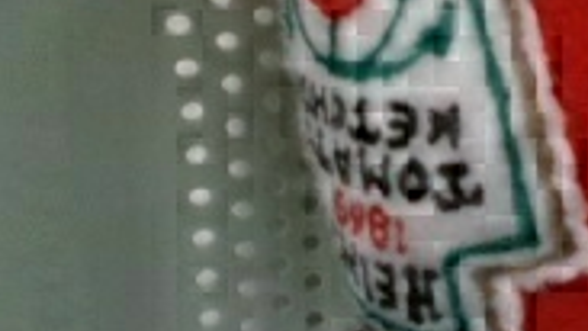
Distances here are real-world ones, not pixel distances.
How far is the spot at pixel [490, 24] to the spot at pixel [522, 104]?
My estimate is 1 centimeter.
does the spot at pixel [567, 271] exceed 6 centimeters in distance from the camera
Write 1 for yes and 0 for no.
1
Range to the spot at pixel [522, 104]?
It's 12 centimeters away.
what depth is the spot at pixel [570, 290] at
Approximately 13 centimeters.
